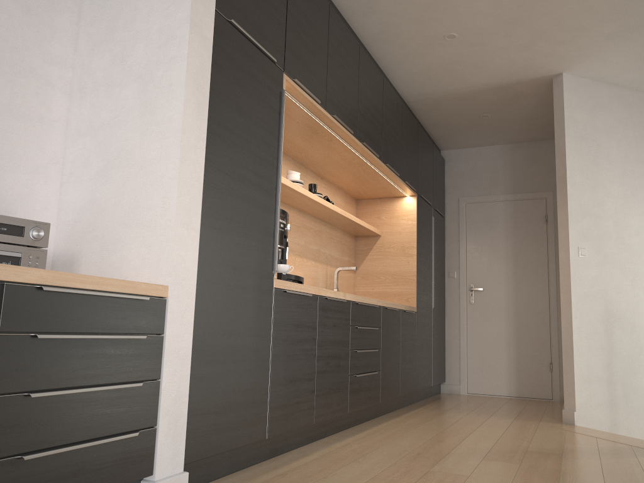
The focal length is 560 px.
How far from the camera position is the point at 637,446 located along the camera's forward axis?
10.7 feet

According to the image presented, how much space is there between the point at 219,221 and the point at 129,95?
1.99ft

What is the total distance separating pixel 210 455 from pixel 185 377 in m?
0.36

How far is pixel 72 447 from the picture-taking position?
61.2 inches

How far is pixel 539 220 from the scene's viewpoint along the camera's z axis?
5.84m

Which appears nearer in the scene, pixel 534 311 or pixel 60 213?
pixel 60 213

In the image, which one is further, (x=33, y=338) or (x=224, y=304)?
(x=224, y=304)

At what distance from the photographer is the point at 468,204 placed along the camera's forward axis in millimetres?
6178

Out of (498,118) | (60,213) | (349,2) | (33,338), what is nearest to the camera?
(33,338)

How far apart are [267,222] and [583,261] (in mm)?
2776

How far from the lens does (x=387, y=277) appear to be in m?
5.15

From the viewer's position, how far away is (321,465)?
101 inches

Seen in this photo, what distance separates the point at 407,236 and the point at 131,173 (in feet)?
11.1

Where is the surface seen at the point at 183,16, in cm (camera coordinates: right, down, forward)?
(-53, -87, 215)

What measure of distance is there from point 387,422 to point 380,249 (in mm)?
1815

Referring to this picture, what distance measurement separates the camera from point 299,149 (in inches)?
156

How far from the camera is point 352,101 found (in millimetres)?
3708

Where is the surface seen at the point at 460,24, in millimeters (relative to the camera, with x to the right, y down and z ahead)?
(945, -1476, 3799)

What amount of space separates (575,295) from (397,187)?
1674 mm

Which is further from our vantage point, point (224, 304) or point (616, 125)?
point (616, 125)

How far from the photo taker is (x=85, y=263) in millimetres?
2152

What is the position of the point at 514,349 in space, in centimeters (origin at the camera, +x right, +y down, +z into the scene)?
(199, 112, 574)

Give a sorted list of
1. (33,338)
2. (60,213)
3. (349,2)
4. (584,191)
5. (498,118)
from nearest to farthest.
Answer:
1. (33,338)
2. (60,213)
3. (349,2)
4. (584,191)
5. (498,118)
